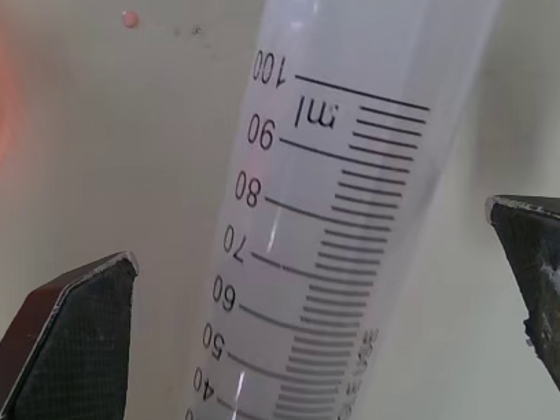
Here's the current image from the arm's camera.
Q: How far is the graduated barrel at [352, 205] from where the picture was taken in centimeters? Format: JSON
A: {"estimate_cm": 8.0}
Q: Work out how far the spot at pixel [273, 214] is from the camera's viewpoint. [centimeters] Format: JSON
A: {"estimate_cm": 8.1}
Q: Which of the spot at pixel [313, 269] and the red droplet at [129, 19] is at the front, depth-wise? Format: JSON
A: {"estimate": "spot at pixel [313, 269]"}
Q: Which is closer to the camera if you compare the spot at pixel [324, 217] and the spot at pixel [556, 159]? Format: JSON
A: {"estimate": "spot at pixel [324, 217]"}
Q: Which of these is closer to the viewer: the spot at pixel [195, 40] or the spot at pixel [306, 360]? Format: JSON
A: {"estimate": "spot at pixel [306, 360]"}
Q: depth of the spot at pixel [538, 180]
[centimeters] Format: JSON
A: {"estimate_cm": 10.8}
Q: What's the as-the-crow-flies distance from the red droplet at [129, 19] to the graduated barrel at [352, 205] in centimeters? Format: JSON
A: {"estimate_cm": 6.6}
